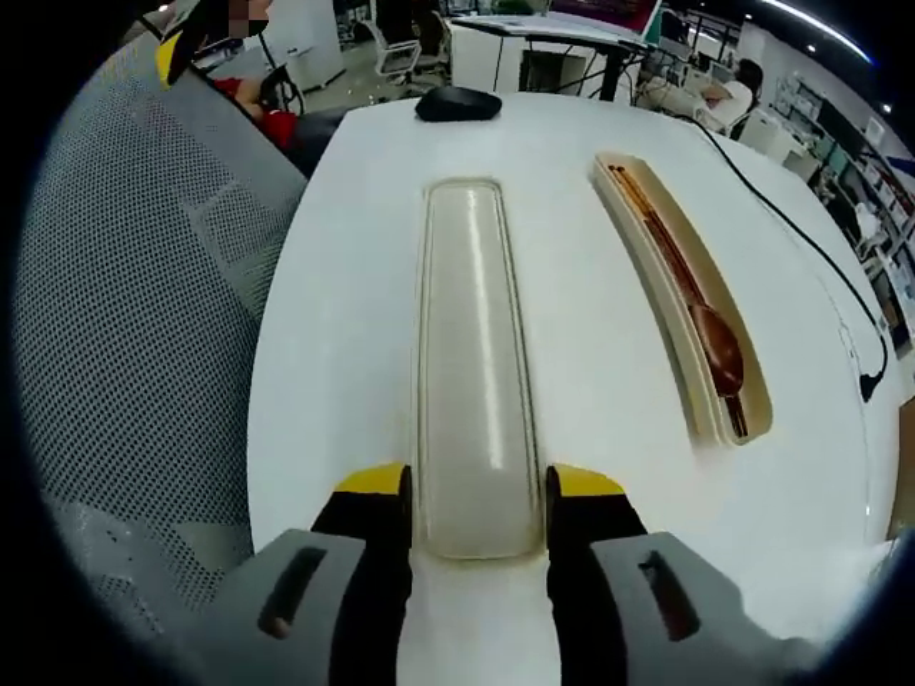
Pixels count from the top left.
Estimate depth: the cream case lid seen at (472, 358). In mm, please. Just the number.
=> 142
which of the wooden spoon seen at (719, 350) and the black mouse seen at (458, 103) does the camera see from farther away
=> black mouse
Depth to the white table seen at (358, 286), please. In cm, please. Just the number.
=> 16.9
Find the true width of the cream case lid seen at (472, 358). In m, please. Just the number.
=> 0.051
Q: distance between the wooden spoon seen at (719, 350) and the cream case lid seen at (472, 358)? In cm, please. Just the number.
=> 13.6
